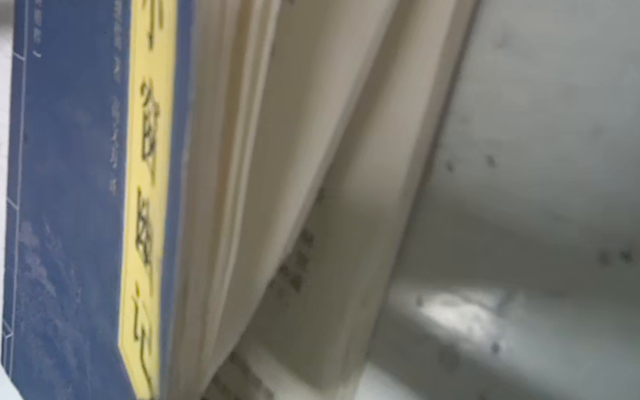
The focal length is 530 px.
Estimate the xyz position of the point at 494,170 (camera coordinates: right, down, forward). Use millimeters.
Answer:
(25, -5, 94)

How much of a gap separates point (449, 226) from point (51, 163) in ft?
0.361

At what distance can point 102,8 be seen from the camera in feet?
0.374

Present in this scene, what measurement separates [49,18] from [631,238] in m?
0.133

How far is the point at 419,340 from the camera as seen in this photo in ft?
0.361

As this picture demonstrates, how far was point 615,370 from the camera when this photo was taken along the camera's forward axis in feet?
0.311

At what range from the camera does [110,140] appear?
12.2 centimetres

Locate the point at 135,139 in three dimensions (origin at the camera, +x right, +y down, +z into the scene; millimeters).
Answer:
(-39, -12, 108)

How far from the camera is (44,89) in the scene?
141 millimetres

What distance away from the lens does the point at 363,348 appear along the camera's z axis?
11.6cm

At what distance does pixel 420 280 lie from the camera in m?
0.107

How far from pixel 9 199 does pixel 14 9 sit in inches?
2.51

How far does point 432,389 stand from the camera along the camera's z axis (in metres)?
0.111
